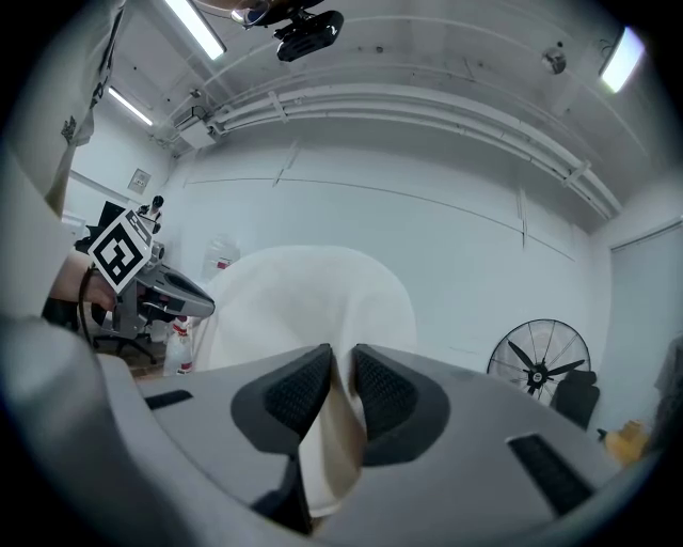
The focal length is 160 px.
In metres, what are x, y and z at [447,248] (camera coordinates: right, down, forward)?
(0.812, -0.161, 1.130)

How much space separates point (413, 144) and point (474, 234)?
111.5cm

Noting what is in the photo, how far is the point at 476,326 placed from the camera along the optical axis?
978 millimetres

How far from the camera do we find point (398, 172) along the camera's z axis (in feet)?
4.38

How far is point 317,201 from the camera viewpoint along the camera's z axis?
4.712 feet

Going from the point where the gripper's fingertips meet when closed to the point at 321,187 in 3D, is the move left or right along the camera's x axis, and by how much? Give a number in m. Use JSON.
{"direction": "left", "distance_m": 0.211}

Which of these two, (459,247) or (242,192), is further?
(242,192)

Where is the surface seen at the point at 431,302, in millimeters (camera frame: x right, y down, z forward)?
(645, 250, 1087)

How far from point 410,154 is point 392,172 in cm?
32.9

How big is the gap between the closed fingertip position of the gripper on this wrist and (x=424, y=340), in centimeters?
120.6

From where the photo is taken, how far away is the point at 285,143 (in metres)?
1.73

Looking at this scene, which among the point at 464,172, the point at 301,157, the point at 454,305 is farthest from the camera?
the point at 301,157

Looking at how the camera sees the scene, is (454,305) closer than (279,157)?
Yes

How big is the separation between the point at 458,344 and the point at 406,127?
2.25 meters

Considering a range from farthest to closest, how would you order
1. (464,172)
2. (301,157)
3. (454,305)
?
(301,157) → (464,172) → (454,305)

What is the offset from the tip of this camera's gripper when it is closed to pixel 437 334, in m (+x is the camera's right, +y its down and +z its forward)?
(0.688, 0.431, 0.929)

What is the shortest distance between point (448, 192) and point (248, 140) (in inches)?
116.91

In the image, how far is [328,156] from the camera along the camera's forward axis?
5.032 feet

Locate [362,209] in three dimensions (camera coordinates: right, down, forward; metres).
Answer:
(0.156, -0.507, 1.328)

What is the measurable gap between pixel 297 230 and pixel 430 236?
3.762 feet

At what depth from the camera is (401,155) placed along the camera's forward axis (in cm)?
136.8

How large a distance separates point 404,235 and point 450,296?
58.6 cm

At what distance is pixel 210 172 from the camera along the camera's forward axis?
79.97 inches

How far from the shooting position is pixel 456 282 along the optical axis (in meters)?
1.07

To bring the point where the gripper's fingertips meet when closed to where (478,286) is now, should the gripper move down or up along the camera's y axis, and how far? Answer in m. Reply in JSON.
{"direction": "down", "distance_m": 0.085}

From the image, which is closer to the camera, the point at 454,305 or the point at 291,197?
the point at 454,305

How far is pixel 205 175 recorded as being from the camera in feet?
6.75
